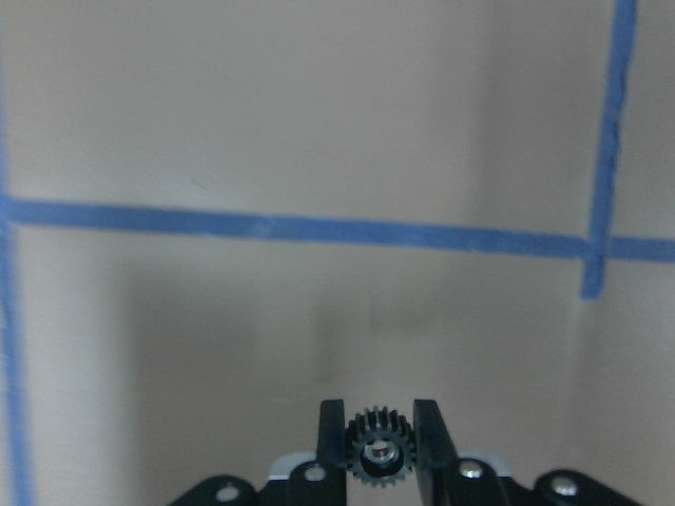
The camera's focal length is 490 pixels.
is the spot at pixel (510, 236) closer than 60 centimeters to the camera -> Yes
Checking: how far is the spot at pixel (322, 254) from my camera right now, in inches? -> Its depth is about 9.1 inches.
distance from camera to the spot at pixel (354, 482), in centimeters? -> Close to 11.0 centimeters.
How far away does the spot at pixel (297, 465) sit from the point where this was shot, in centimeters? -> 11.8 centimeters from the camera.
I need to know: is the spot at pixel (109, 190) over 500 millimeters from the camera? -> No
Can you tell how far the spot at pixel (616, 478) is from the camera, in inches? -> I'd estimate 10.1 inches.
